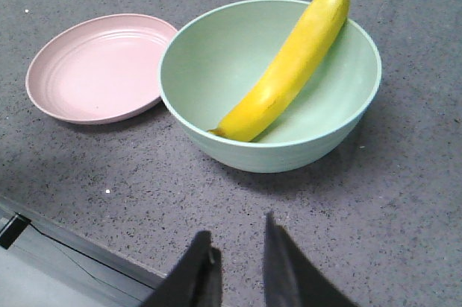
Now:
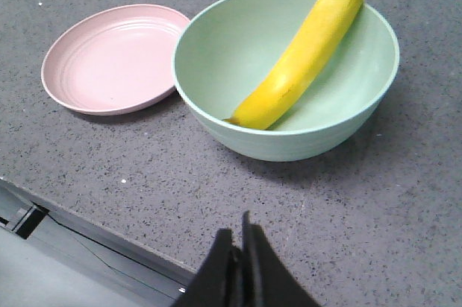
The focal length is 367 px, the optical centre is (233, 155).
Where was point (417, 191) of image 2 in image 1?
[399, 203]
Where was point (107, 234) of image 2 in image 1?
[90, 245]
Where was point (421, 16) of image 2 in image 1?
[404, 30]
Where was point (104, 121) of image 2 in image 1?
[89, 130]
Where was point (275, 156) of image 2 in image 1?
[259, 167]
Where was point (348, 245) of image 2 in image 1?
[331, 257]
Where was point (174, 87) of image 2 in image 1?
[160, 97]
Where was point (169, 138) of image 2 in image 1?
[155, 148]
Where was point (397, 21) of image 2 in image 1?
[381, 35]
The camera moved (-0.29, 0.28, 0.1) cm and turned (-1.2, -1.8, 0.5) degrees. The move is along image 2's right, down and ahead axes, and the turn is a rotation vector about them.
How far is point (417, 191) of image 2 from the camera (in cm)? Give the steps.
Match in image 1: (399, 203)
Lens distortion: small
Corrected for the turn = (399, 203) rotated by (1.2, 1.8, -0.5) degrees = (413, 194)
Shift in x = 413 - 417 = -4 px, too small to triangulate
Depth by eye ≈ 33.6 cm
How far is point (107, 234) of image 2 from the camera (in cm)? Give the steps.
Match in image 1: (90, 245)
Lens distortion: small
Corrected for the turn = (90, 245) rotated by (1.2, 1.8, -0.5) degrees = (105, 237)
Shift in y = 237 - 234 = 3 px, too small to triangulate
Depth by eye ≈ 35.4 cm
